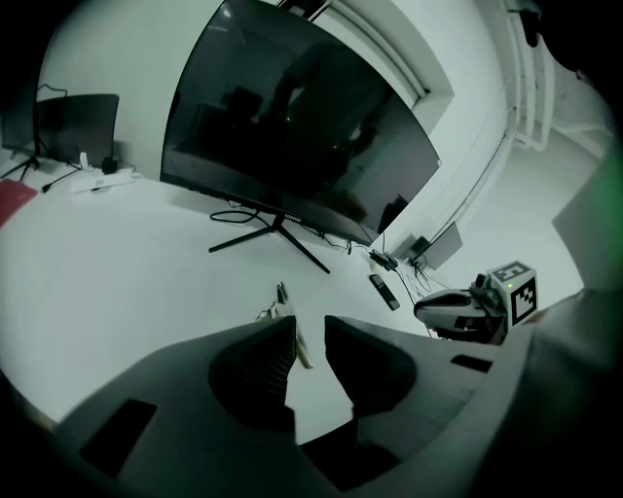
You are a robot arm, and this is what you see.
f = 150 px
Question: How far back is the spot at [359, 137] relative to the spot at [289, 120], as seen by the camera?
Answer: ~1.7 inches.

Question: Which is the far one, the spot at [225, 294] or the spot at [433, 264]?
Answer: The spot at [433, 264].

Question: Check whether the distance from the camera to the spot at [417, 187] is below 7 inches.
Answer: No.

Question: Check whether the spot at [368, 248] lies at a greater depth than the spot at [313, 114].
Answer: Yes.

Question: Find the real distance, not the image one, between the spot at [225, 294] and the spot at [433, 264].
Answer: ~59.2 inches.

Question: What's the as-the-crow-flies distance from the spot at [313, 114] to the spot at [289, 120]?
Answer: ~1.7 inches.

